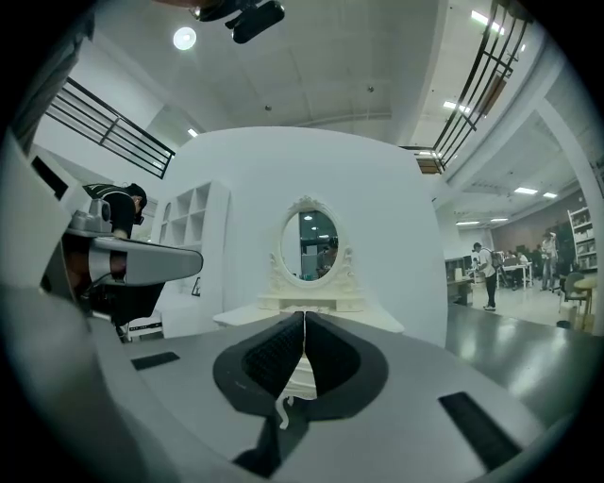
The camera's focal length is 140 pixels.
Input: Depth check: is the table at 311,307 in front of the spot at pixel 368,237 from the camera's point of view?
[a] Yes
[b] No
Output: [a] Yes
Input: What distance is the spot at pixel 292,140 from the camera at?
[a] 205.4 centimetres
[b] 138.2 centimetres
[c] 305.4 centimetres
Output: [b] 138.2 centimetres
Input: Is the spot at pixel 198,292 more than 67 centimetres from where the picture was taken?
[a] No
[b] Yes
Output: [b] Yes
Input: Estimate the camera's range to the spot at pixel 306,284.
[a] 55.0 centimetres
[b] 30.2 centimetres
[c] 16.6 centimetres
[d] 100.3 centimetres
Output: [d] 100.3 centimetres
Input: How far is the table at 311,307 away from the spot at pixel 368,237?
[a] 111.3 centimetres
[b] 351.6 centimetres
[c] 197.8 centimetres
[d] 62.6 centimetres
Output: [d] 62.6 centimetres
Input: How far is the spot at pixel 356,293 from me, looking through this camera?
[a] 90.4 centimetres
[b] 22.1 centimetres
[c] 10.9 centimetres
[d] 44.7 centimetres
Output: [a] 90.4 centimetres
